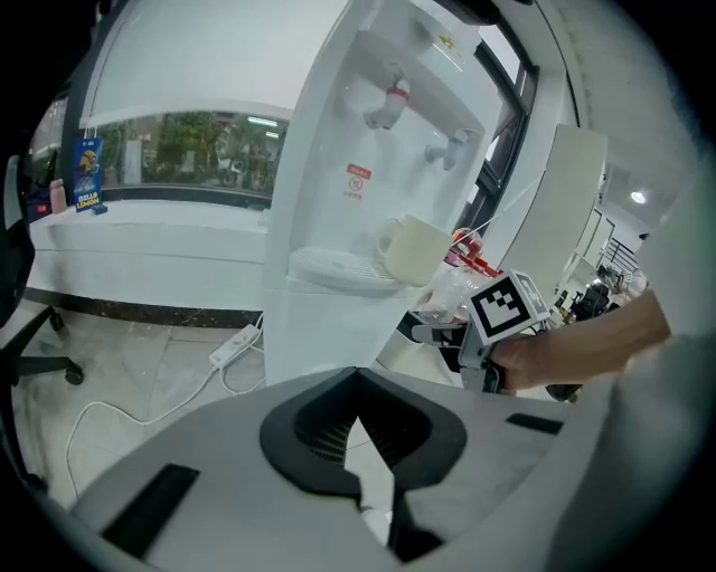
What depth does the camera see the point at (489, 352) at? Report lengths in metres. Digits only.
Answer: 0.165
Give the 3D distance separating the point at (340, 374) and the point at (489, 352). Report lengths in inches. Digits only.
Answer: 7.2
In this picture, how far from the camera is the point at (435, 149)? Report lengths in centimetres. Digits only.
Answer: 20.6
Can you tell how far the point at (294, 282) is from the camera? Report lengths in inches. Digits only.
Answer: 8.8
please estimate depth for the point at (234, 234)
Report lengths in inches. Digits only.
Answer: 15.3
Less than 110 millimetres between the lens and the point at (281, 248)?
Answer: no
